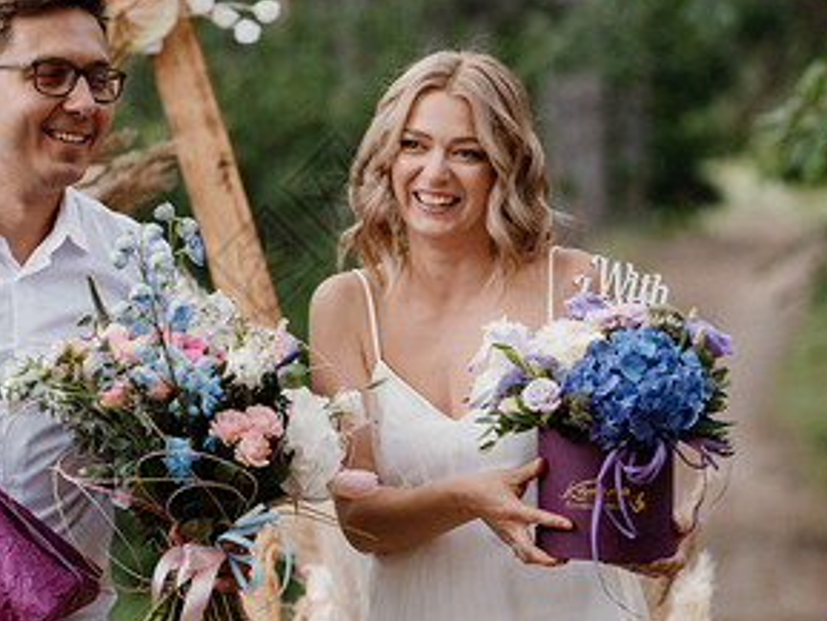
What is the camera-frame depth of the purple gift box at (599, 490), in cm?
285.9
